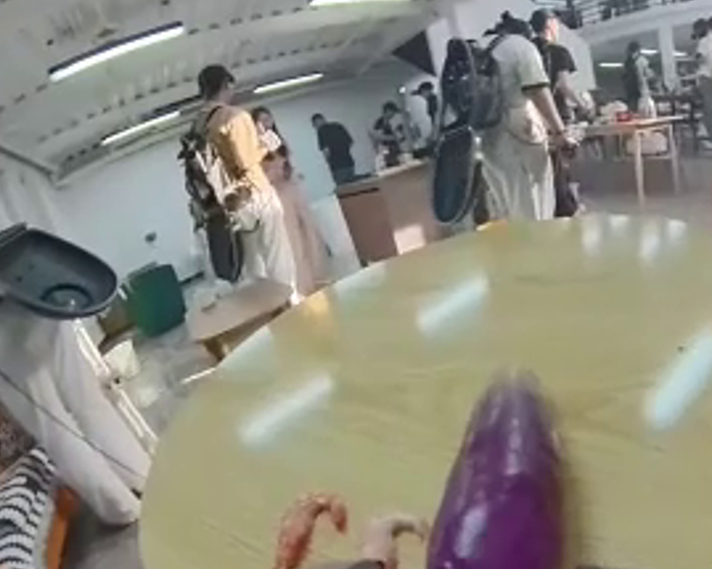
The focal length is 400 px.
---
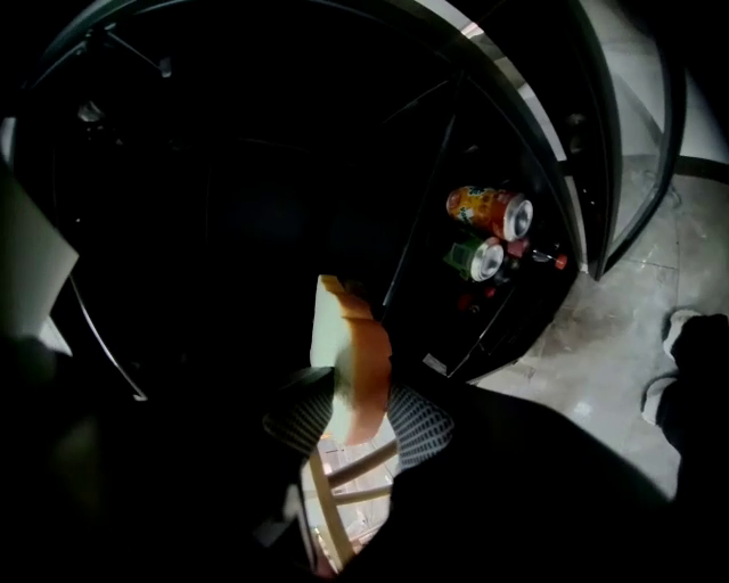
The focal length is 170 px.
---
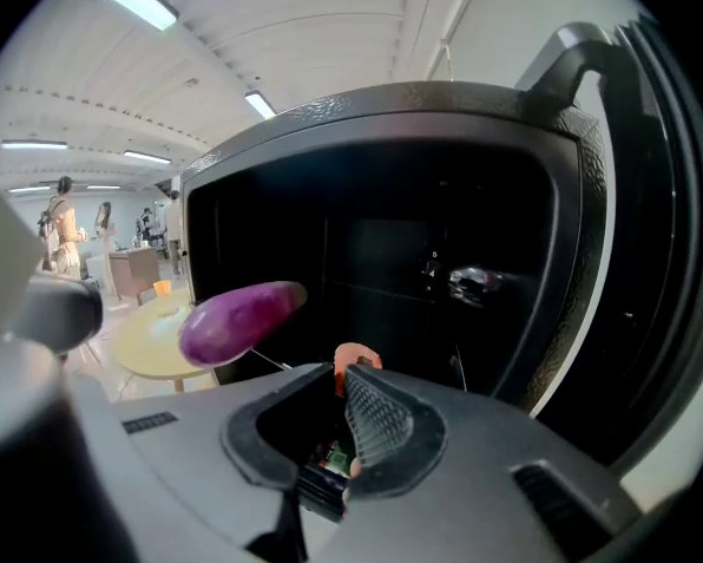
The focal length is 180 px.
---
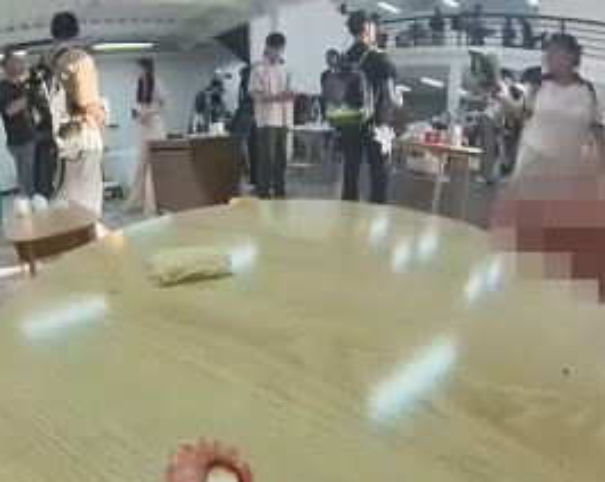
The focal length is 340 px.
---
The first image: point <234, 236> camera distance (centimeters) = 242
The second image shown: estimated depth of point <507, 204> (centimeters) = 16
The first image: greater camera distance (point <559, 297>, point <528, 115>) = point <528, 115>
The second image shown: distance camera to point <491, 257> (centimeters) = 20
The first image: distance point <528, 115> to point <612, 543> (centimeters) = 195
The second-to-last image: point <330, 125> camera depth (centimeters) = 8
